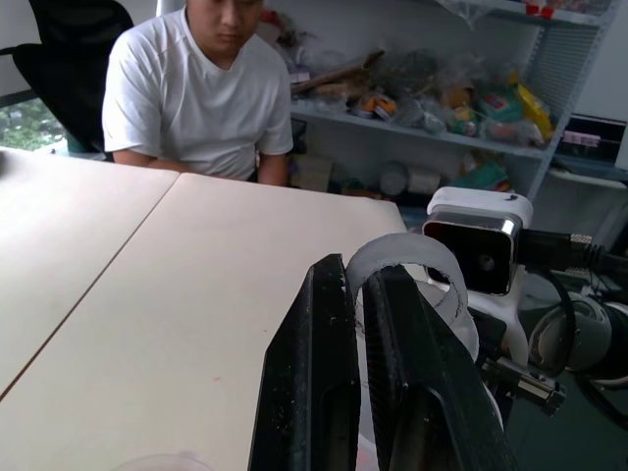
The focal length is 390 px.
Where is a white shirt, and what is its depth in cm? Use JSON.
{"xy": [202, 92], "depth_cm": 90.5}
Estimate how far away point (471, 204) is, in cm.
18.1
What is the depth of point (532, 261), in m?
0.179
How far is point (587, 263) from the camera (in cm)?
17.3
